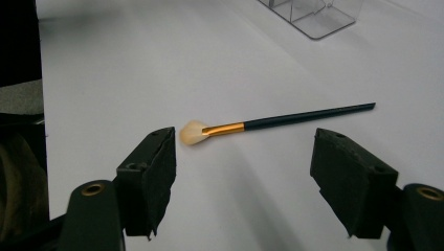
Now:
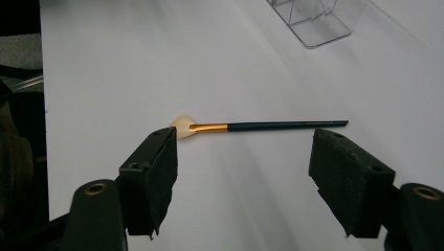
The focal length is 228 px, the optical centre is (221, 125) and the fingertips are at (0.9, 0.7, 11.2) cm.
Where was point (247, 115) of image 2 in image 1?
[263, 112]
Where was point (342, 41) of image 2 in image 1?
[348, 29]
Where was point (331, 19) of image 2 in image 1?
[332, 11]
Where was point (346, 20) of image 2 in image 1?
[347, 10]
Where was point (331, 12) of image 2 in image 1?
[331, 5]
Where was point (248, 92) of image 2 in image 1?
[260, 89]
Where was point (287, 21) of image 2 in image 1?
[288, 19]
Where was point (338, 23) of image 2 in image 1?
[340, 14]
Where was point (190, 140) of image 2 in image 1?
[203, 144]
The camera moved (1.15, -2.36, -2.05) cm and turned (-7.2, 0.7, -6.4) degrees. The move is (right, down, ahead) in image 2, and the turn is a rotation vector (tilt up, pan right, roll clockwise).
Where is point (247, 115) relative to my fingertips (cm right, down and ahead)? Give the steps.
Same point in image 1: (263, 112)
Lens distortion: small
With the camera's turn undone = (263, 112) rotated by (7.2, -0.7, 6.4) degrees = (264, 88)
Disparity in y = 88 - 115 = -27 px
Pixels from centre = 88 - 125 = -37 px
Depth = (focal length × move down - pixels from centre × move ahead) / disparity = (228 × (-2.36) - (-37) × (-2.05)) / (-27) = (-538.08 - 75.85) / (-27) = -613.93 / (-27) = 22.7 cm
Right of the camera = (x - centre x) × depth / focal length = (247 - 221) × 22.7 / 228 = 2.6 cm
Down from the camera = (y - centre y) × depth / focal length = (115 - 125) × 22.7 / 228 = -1.0 cm
From the fingertips = (right, down, depth) - fingertips = (2.6, -1.0, 22.7) - (0.9, 0.7, 11.2) = (1.7, -1.7, 11.5) cm
Would the fingertips close on that exact spot? no
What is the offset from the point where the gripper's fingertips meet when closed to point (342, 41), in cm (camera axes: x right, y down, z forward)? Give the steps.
Same point in image 1: (348, 29)
Lens distortion: small
With the camera's turn undone = (348, 29) rotated by (7.2, -0.7, 6.4) degrees = (364, 10)
Disparity in y = 10 - 41 = -31 px
Pixels from centre = 10 - 125 = -115 px
Depth = (focal length × move down - pixels from centre × move ahead) / disparity = (228 × (-2.36) - (-115) × (-2.05)) / (-31) = (-538.08 - 235.75) / (-31) = -773.83 / (-31) = 25.0 cm
Right of the camera ≈ 13.4 cm
Down from the camera ≈ -9.3 cm
From the fingertips = (right, down, depth) - fingertips = (13.4, -9.3, 25.0) - (0.9, 0.7, 11.2) = (12.5, -10.0, 13.8) cm
Would the fingertips close on that exact spot? no
